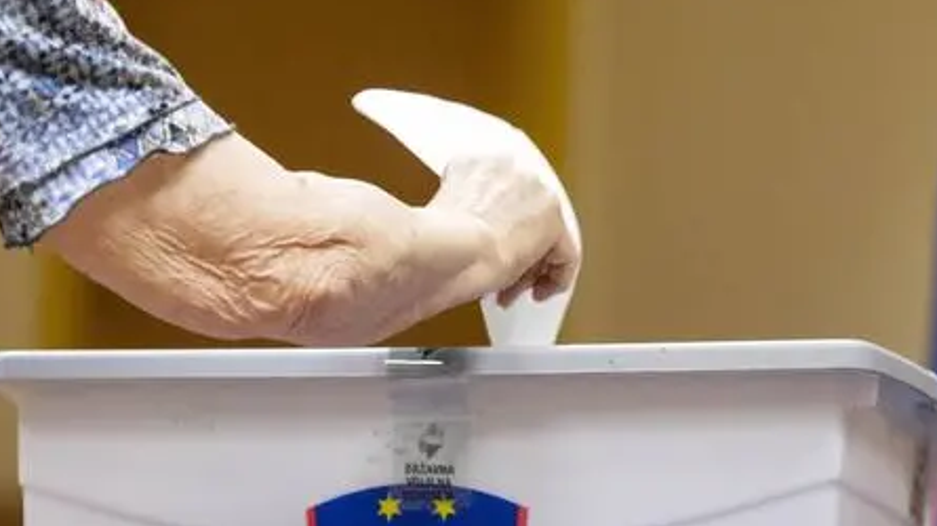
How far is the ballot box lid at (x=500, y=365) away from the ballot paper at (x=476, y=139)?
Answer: approximately 0.14 m
